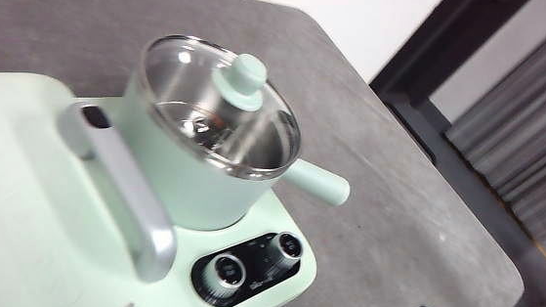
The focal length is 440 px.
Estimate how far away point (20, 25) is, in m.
0.507
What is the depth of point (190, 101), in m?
0.388
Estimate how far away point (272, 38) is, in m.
0.865
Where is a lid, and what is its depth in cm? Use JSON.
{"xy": [210, 96], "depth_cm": 37.8}
